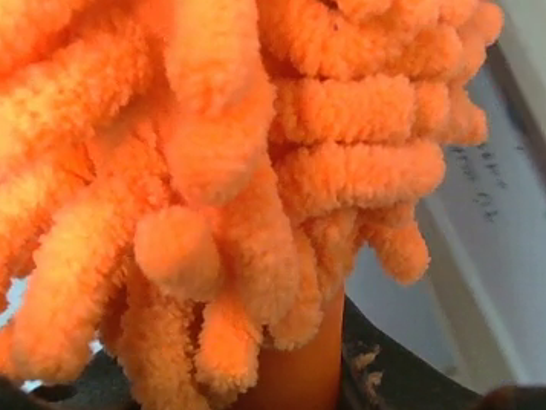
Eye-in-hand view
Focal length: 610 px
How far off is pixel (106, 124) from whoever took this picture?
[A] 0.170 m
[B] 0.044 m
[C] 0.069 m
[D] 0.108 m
C
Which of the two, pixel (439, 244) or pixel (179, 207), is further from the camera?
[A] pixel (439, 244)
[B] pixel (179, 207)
A
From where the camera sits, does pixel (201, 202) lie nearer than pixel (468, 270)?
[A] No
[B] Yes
B
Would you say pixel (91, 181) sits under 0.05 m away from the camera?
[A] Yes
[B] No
B
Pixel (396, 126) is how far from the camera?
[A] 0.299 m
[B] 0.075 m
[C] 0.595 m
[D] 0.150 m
B
